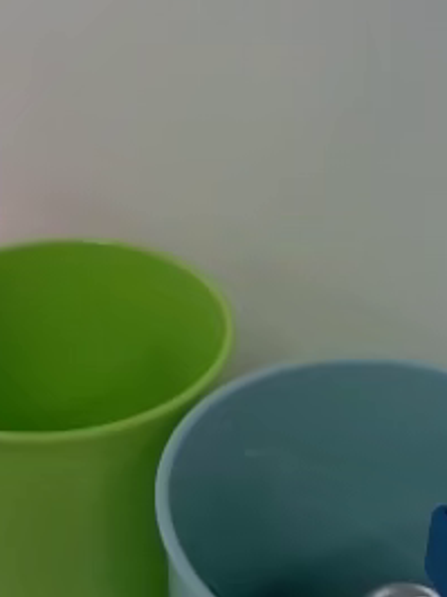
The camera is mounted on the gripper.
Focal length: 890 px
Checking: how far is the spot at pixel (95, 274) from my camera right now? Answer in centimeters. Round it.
approx. 47 cm
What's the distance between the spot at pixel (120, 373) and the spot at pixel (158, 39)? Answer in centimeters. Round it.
approx. 19 cm
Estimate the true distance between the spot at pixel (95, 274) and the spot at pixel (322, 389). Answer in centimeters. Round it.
approx. 15 cm
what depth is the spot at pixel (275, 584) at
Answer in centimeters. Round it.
approx. 41 cm
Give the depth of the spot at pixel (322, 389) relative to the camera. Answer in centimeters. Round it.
approx. 38 cm
